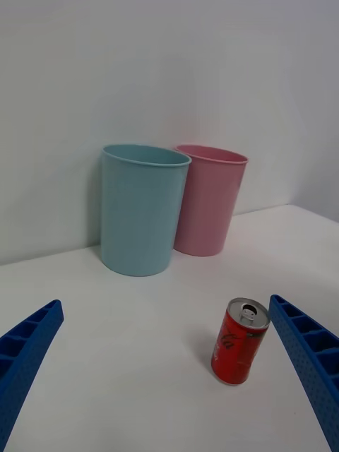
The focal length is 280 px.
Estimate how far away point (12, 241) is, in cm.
50.8
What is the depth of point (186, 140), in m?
0.650
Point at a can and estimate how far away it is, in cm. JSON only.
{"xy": [240, 340], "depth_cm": 32.0}
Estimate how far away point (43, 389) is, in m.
0.318
